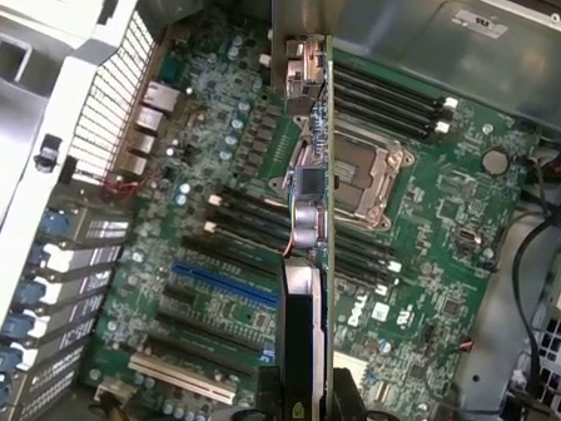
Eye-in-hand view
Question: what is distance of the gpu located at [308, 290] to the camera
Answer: 5.8 inches.

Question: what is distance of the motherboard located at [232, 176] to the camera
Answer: 15.5 inches.

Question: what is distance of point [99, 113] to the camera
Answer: 11.9 inches.

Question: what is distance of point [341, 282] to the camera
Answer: 15.5 inches.

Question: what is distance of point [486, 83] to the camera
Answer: 14.6 inches.

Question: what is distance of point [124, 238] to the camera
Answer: 15.1 inches.

